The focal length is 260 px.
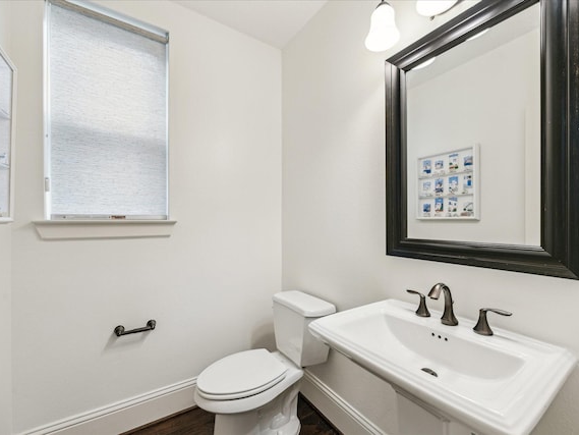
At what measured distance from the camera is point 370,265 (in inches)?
52.2

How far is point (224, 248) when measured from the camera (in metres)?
1.80

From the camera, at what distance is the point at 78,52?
1390mm

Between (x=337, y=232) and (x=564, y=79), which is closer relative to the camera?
(x=564, y=79)

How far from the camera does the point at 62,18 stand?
1.35 metres

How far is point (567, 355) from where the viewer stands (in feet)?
2.36

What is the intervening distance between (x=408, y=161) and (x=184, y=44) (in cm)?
154

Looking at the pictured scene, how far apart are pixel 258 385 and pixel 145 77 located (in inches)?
71.0

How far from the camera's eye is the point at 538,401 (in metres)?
0.56

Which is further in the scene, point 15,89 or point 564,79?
point 15,89

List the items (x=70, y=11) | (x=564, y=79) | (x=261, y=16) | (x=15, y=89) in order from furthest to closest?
1. (x=261, y=16)
2. (x=70, y=11)
3. (x=15, y=89)
4. (x=564, y=79)

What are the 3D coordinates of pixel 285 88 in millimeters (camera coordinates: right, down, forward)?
(-30, -986, 2004)

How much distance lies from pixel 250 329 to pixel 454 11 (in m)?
2.02

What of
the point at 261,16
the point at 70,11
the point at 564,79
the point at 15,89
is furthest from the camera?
the point at 261,16

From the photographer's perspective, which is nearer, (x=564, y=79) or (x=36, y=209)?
(x=564, y=79)

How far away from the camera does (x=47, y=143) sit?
130 cm

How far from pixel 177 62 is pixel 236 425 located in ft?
6.64

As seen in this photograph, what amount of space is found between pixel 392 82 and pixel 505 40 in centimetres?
40

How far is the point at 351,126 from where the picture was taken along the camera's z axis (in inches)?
56.3

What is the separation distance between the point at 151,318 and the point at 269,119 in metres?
1.55

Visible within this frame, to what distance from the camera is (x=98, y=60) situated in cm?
144

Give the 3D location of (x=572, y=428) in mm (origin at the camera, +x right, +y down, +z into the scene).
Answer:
(791, 589, 737)

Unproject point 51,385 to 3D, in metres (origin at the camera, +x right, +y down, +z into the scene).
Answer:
(-1.18, 0.83, 1.29)
